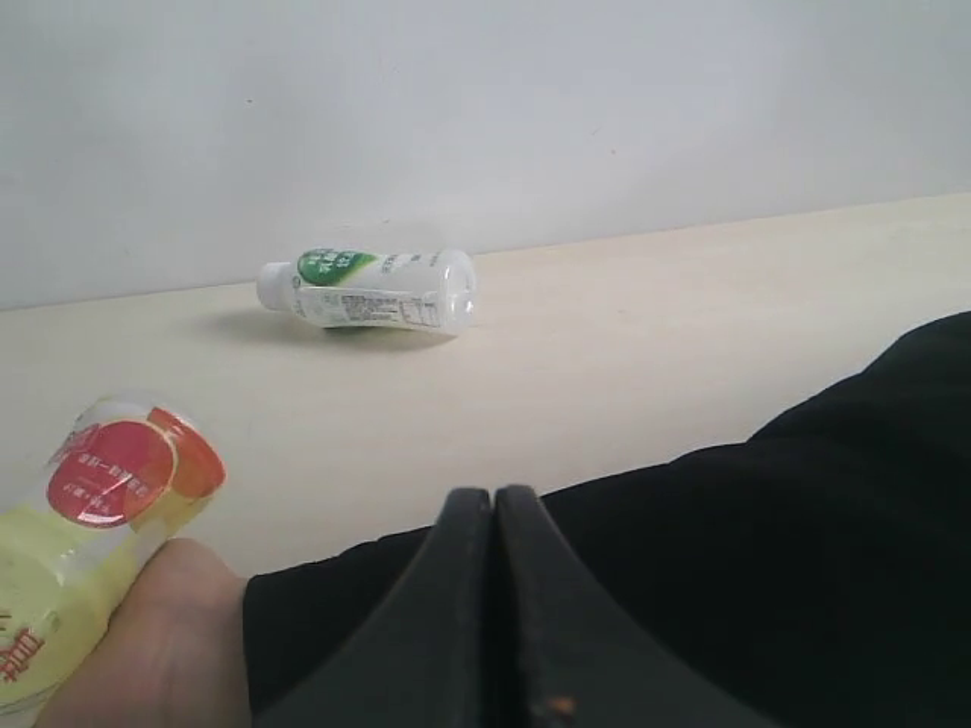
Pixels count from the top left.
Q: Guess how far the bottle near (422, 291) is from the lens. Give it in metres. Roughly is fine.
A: 0.54 metres from the camera.
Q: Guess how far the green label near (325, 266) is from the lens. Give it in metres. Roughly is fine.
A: 0.58 metres from the camera.
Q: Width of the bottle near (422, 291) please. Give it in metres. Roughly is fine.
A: Probably around 0.05 metres.
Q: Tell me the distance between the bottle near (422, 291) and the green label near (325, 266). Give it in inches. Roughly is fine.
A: It's about 4 inches.
